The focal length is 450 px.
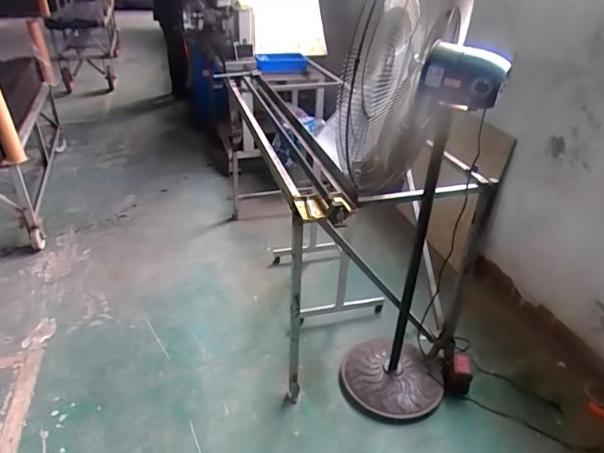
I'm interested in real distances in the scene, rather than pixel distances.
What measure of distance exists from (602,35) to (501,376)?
1.305m

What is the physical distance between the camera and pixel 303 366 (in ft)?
6.354

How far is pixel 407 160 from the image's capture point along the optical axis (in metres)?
1.490

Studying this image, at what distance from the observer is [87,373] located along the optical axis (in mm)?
1830

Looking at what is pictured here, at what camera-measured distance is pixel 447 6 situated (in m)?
1.127

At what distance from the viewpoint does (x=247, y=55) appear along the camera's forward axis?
2299mm

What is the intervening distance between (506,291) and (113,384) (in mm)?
1844

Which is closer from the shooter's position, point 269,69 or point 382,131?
point 382,131

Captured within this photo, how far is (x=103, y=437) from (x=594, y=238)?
199.0 cm

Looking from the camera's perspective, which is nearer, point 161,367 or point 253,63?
point 161,367

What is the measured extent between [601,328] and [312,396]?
3.867 ft

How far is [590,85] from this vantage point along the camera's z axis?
1.573 metres

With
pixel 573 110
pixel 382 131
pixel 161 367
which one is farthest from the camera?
pixel 161 367

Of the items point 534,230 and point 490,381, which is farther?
point 534,230

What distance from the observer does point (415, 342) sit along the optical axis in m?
1.952

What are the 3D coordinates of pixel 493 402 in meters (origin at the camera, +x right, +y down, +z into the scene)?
(0.748, 0.686, 1.768)

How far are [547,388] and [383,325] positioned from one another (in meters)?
0.699

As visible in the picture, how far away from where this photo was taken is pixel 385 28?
1.005 meters

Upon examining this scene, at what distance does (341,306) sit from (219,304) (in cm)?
59.1

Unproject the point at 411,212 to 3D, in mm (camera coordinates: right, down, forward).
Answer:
(577, -73, 2395)

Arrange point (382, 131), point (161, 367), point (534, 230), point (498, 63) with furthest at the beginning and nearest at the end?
point (534, 230), point (161, 367), point (382, 131), point (498, 63)

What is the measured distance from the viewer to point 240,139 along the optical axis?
96.29 inches

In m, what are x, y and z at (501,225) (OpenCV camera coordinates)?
(0.975, -0.006, 2.222)
